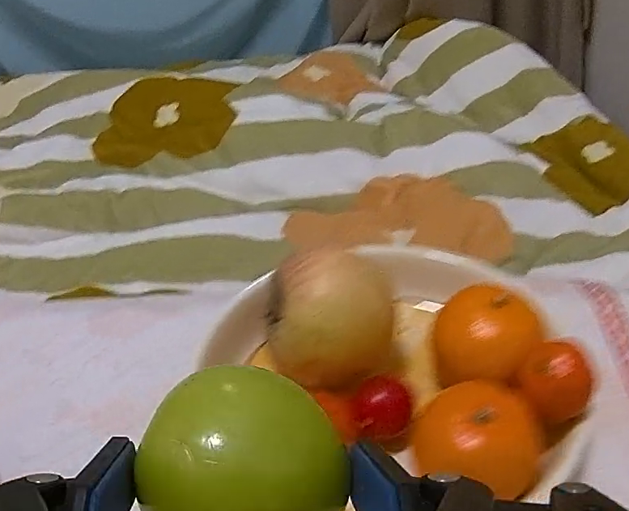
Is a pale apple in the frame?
yes
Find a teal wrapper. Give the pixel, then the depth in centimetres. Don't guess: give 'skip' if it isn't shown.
skip
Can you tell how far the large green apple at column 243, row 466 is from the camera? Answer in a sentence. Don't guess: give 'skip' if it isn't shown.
As far as I can tell, the large green apple at column 243, row 466 is 11.5 cm from the camera.
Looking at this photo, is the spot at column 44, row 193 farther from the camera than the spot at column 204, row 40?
no
